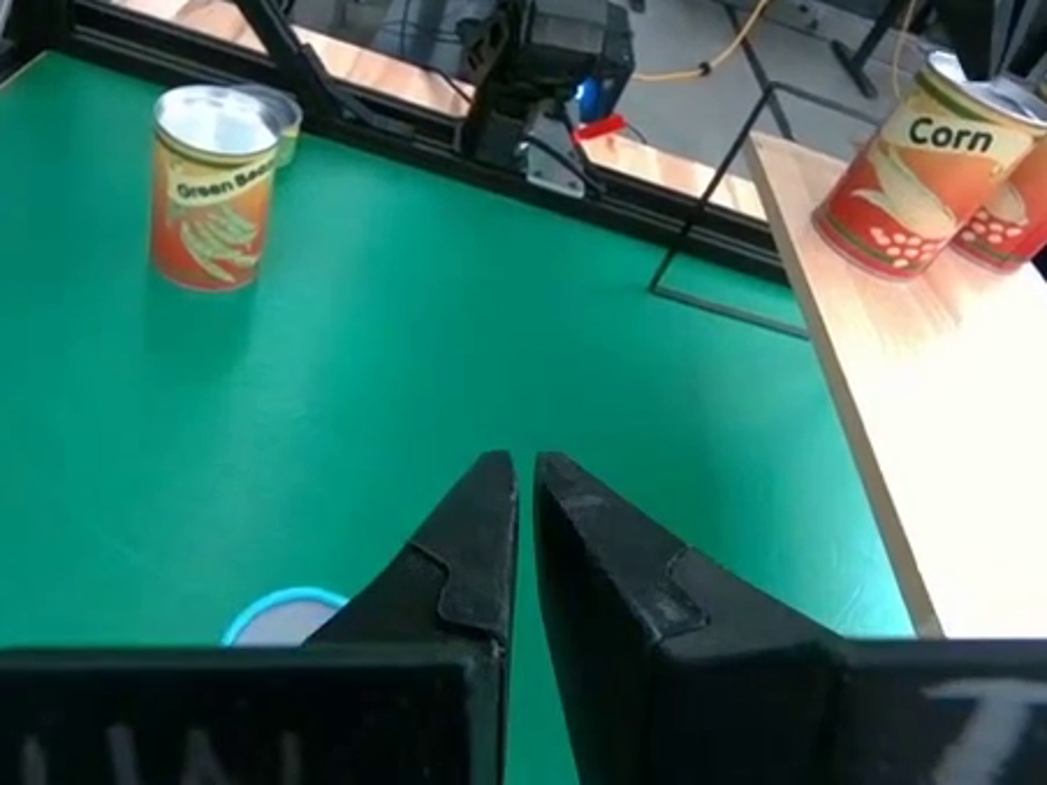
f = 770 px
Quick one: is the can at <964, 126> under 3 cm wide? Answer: nope
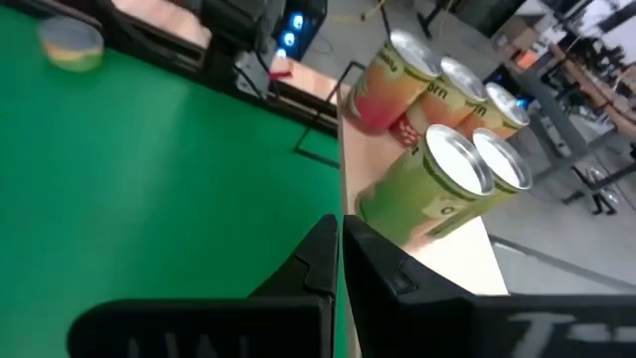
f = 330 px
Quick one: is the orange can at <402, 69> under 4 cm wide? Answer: nope
